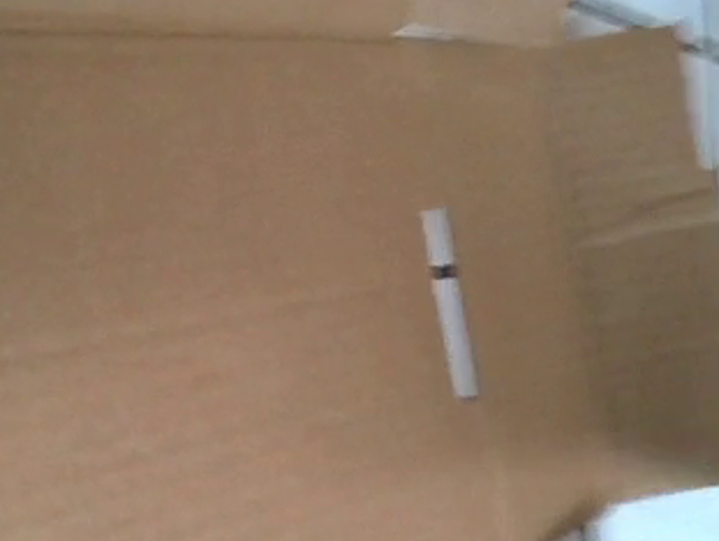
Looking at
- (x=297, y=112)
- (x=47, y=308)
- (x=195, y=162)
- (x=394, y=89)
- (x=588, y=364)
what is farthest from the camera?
(x=588, y=364)

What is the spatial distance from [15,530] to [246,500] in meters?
0.060

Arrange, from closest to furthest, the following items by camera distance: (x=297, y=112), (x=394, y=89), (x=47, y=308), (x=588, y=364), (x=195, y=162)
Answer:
(x=47, y=308), (x=195, y=162), (x=297, y=112), (x=394, y=89), (x=588, y=364)

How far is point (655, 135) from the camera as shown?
353 mm

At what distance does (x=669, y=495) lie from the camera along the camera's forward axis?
34.1cm

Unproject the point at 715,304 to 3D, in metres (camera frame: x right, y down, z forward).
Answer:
(0.127, 0.013, 0.352)

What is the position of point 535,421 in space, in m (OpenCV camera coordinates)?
(0.055, 0.049, 0.297)

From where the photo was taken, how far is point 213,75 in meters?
0.233

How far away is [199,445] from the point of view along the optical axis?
0.214m

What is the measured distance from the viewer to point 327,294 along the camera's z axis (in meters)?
0.247

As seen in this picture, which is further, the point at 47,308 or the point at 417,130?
the point at 417,130

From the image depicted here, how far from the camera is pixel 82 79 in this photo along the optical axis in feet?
0.680

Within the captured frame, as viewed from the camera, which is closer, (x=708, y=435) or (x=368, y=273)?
(x=368, y=273)

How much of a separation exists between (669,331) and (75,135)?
9.21 inches

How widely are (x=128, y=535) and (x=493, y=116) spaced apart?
6.98 inches

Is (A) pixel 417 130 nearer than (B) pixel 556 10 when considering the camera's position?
Yes

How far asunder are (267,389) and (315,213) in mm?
50

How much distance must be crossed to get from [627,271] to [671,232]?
24 millimetres

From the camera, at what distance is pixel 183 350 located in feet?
0.704

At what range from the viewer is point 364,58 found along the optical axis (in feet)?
0.882

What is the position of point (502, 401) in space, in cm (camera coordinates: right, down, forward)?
(4.3, 4.1, 28.8)

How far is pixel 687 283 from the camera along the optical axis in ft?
1.154

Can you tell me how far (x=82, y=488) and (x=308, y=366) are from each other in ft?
0.232
